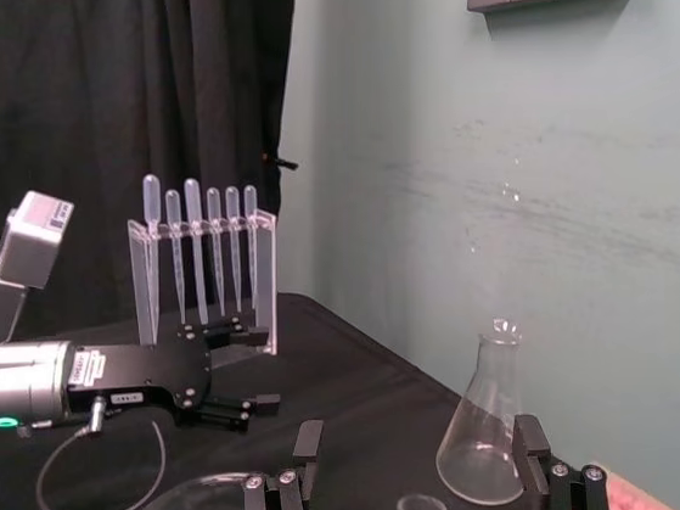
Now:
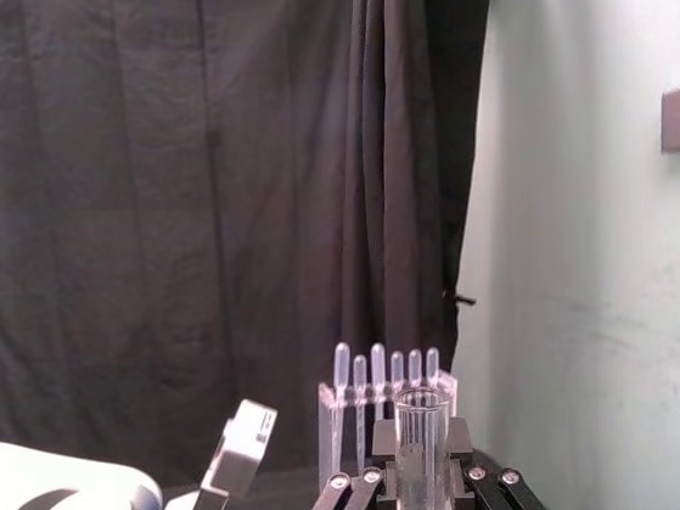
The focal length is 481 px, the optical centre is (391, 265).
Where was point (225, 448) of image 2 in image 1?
[12, 231]
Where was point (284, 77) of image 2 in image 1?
out of view
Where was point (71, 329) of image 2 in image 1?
out of view
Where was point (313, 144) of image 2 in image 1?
out of view
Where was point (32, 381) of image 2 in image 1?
out of view
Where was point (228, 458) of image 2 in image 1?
[17, 241]
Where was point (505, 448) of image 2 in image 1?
[329, 300]
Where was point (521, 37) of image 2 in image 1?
out of view
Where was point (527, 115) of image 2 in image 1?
out of view
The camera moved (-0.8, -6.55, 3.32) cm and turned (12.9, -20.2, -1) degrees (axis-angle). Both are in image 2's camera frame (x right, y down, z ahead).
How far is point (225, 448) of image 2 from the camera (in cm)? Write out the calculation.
Same point in image 1: (12, 231)
Lens distortion: small
With the camera's turn undone = (12, 231) rotated by (-12.9, 20.2, 1) degrees = (233, 333)
Shift in y = 333 - 448 = -115 px
Pixels from centre = 333 - 265 = 68 px
Depth = (focal length * move down - pixels from centre * move ahead) / shift = (481 * (-6.55) - 68 * 3.32) / (-115) = (-3150.55 - 225.76) / (-115) = -3376.31 / (-115) = 29.4 cm
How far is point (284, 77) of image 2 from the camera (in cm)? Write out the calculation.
Same point in image 1: out of view, so can't triangulate
Estimated depth: about 116.9 cm
